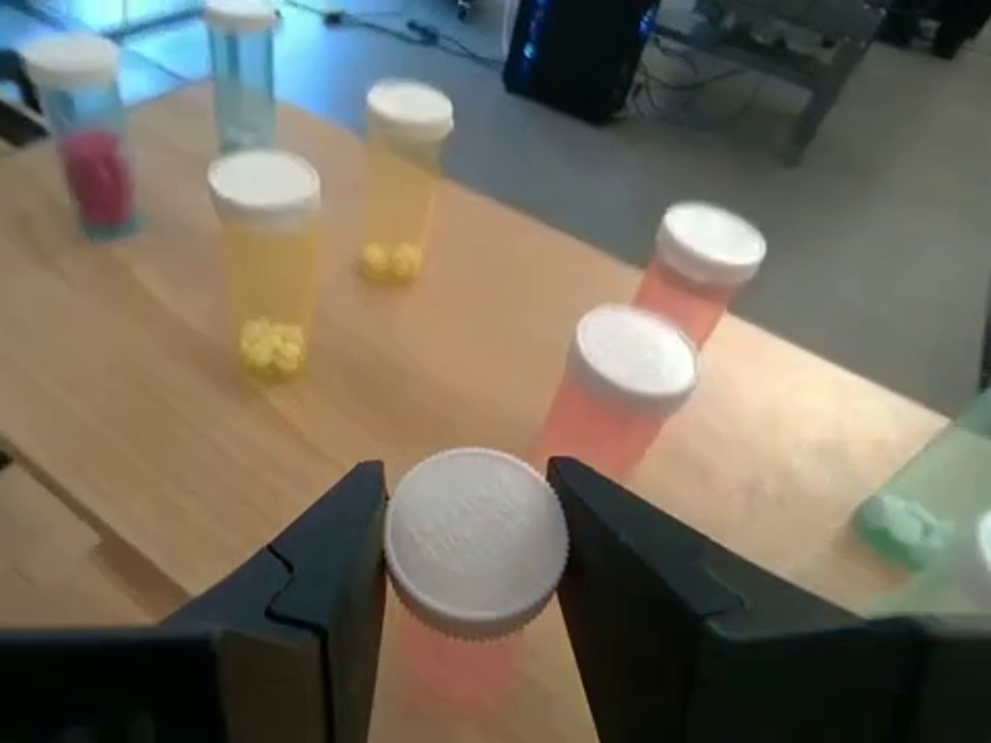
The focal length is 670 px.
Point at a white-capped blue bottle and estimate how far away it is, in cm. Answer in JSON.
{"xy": [252, 133], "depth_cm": 26.9}
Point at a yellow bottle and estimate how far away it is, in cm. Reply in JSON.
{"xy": [265, 188], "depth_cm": 15.9}
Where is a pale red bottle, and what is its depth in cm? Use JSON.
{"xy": [711, 250], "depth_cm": 16.4}
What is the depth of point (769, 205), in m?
2.286
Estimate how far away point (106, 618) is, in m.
0.291
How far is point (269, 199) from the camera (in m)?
0.156
